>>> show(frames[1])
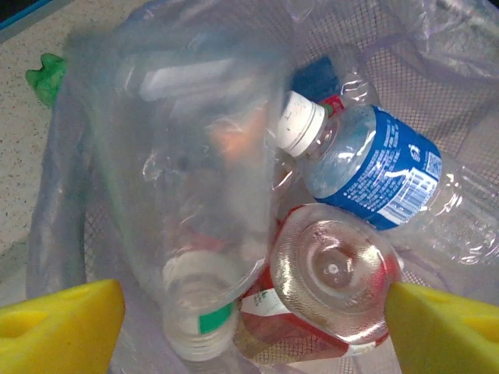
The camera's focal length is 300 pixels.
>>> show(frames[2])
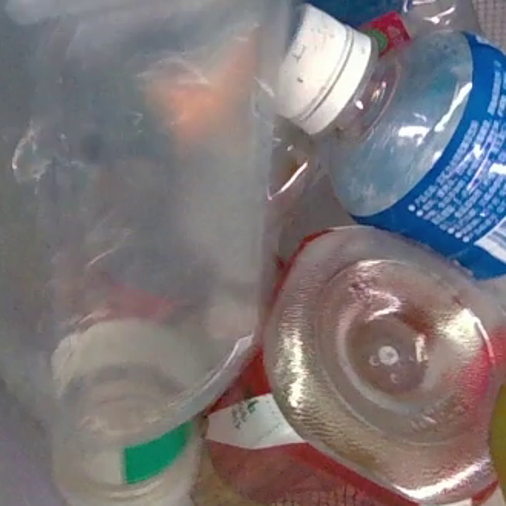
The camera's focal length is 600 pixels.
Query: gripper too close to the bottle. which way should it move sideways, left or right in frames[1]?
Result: left
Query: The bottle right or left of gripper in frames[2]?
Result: right
